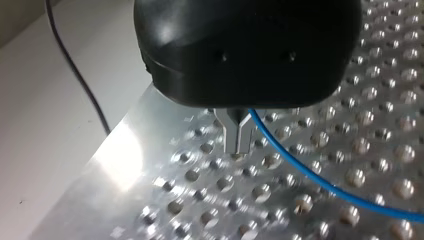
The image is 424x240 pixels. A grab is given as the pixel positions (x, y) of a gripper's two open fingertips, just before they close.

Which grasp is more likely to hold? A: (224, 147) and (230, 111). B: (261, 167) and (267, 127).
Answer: B

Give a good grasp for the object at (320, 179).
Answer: [[263, 200], [276, 108]]

